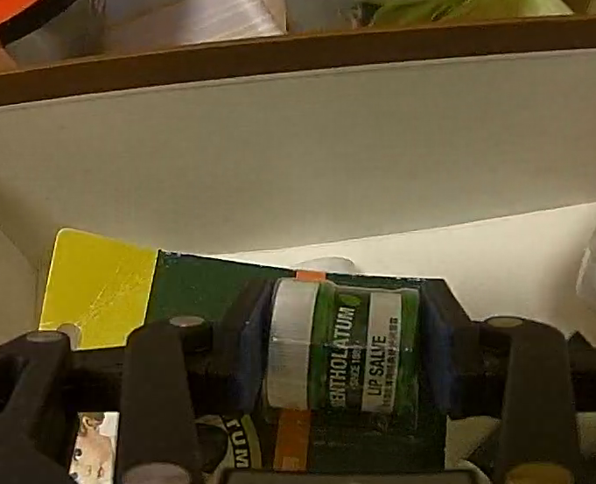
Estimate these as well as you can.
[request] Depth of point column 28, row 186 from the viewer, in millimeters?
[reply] 188 mm
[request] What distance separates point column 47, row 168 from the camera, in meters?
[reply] 0.180 m
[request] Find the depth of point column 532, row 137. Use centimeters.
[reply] 19.8 cm
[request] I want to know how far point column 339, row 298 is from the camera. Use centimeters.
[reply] 13.1 cm
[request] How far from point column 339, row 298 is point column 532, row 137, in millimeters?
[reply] 104 mm
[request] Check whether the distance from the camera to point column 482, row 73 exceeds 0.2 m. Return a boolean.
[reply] false
